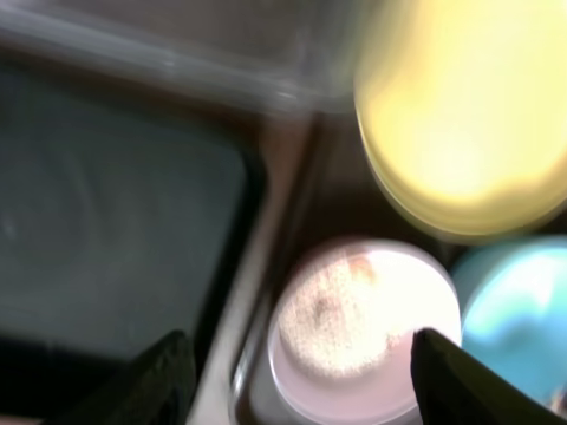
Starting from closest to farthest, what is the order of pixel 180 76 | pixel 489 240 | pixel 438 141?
1. pixel 180 76
2. pixel 438 141
3. pixel 489 240

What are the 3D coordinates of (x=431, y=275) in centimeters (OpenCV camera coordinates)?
(9.1, 3.9, 23.1)

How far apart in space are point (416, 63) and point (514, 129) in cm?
8.7

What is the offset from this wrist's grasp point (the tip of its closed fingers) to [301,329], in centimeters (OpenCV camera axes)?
(0.9, 4.4, 16.0)

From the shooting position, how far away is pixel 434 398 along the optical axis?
0.232 feet

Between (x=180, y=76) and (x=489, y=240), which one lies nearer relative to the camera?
(x=180, y=76)

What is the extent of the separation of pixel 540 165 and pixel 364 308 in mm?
163

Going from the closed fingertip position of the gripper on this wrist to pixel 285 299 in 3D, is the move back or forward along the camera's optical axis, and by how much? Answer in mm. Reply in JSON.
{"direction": "forward", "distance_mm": 144}

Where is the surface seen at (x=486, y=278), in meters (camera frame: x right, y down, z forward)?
(0.130, 0.042, 0.239)

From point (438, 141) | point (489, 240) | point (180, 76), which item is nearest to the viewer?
point (180, 76)

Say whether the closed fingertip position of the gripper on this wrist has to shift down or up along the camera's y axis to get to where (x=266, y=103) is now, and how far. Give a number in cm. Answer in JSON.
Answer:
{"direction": "up", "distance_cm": 10.0}

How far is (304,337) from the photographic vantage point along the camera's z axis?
0.840 ft

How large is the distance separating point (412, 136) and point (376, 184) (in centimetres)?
3.9

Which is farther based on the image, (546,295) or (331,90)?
(546,295)

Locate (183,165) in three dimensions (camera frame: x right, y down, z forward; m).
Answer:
(-0.060, -0.028, 0.234)

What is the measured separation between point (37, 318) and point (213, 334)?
4.30 inches

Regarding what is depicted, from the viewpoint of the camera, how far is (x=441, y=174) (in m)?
0.257

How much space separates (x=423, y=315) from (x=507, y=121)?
14.6 centimetres

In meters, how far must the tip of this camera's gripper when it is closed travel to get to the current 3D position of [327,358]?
0.181

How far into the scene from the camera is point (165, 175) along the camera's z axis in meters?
0.233

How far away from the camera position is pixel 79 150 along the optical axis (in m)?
0.223

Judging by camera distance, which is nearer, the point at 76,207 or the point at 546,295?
the point at 76,207

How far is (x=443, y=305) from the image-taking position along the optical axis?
24.1cm

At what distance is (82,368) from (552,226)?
351 millimetres

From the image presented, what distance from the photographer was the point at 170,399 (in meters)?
0.084

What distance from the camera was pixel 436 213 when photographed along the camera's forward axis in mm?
260

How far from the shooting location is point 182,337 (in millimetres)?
91
